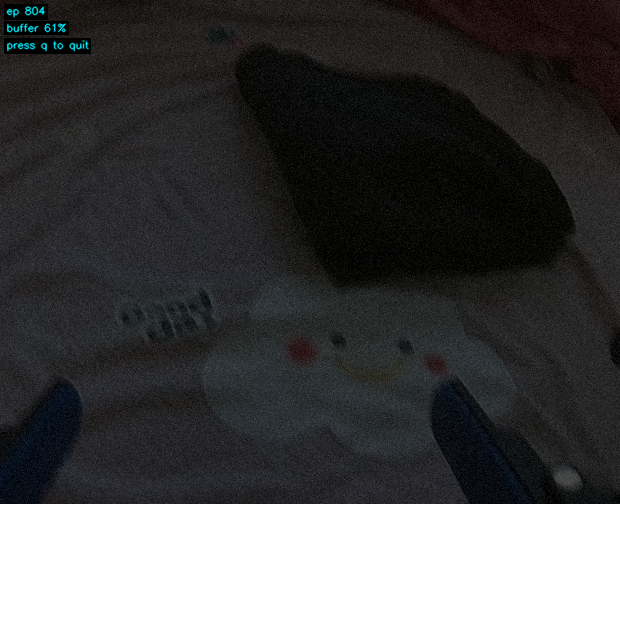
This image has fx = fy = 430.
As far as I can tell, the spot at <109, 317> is 18.7 cm from the camera.
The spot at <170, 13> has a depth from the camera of 48.6 cm.
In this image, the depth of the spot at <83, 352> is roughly 17.0 cm.
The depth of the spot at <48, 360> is 16.3 cm.
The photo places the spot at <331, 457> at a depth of 16.3 cm.
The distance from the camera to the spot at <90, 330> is 18.0 cm.
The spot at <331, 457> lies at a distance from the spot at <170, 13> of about 54.6 cm.
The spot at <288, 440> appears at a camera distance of 16.4 cm.
